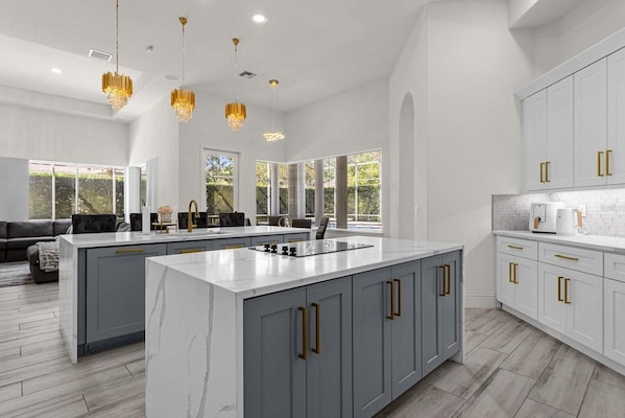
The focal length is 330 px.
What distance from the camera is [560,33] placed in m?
3.72

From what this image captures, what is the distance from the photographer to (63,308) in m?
2.87

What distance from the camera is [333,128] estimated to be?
7.23 metres

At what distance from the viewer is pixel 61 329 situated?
9.86 feet

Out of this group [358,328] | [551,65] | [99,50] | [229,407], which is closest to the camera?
[229,407]

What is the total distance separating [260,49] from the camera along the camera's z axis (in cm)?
501

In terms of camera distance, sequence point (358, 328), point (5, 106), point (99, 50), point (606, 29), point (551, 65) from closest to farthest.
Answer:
1. point (358, 328)
2. point (606, 29)
3. point (551, 65)
4. point (99, 50)
5. point (5, 106)

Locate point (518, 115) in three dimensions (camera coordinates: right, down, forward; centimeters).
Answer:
(232, -105, 383)

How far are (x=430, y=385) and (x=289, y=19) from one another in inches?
165

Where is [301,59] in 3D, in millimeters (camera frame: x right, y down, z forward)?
(-189, -2410, 5377)

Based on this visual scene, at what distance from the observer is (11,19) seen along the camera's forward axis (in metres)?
4.04

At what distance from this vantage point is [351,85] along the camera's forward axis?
660cm

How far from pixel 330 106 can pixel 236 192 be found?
280cm

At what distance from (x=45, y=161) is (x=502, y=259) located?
9.60 m

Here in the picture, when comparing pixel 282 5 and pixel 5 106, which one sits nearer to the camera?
pixel 282 5

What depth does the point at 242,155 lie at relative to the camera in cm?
741

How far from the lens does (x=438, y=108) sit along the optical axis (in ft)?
12.8

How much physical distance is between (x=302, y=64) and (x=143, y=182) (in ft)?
17.3

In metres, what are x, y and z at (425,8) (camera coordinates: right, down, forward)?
(1.33, -2.36, 3.97)

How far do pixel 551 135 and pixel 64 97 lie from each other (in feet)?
30.9

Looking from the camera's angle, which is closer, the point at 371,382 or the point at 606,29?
the point at 371,382

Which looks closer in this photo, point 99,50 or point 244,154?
point 99,50

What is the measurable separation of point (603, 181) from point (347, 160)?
4.65 metres
